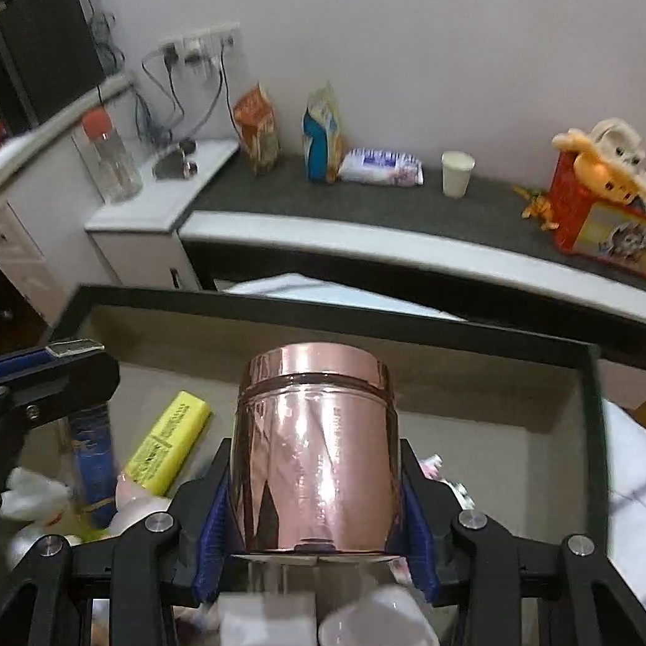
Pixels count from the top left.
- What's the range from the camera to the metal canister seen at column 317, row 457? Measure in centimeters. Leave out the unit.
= 8.1
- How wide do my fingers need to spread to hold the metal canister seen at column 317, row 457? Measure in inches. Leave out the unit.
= 1.6
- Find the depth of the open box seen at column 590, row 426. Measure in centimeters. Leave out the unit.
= 13.2
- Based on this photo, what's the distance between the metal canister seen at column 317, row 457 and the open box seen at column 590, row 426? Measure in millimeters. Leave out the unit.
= 130
